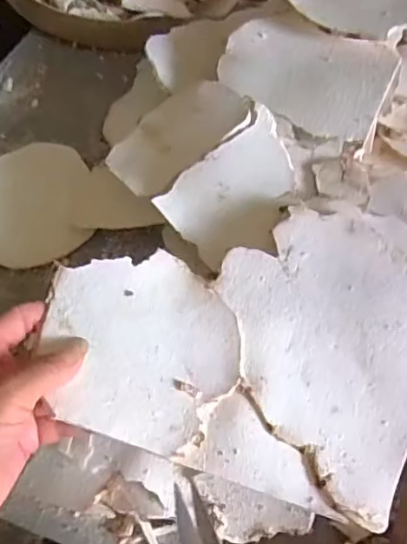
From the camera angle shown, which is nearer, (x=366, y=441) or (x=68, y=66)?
(x=366, y=441)

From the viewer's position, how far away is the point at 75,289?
337 mm

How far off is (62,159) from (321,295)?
0.928 ft

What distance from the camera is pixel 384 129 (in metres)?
0.461

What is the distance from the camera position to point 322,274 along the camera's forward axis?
1.185 feet

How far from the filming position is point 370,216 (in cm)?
39.1

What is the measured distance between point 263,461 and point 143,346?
9.7 centimetres

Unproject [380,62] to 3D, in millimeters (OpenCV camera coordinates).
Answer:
(147, -173, 461)

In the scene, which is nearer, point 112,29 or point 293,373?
point 293,373

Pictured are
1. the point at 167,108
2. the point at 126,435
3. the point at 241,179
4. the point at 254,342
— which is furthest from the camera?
the point at 167,108

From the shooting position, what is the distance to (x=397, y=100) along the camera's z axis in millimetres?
489

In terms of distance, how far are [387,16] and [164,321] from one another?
1.099 ft

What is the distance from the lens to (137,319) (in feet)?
1.103

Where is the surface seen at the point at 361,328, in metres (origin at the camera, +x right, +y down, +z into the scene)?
(0.100, 0.036, 0.344)

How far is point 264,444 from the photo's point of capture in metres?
0.314

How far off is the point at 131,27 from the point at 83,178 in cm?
19.0

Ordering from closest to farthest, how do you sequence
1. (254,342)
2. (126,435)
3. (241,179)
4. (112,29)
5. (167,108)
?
(126,435), (254,342), (241,179), (167,108), (112,29)

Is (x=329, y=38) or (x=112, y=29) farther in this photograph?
(x=112, y=29)

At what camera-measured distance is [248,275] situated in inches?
14.06

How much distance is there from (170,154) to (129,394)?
200mm

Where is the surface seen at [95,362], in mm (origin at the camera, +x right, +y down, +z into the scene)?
(-64, 54, 323)

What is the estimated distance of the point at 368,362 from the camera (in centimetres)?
33.7

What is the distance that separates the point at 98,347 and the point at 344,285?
0.531 ft
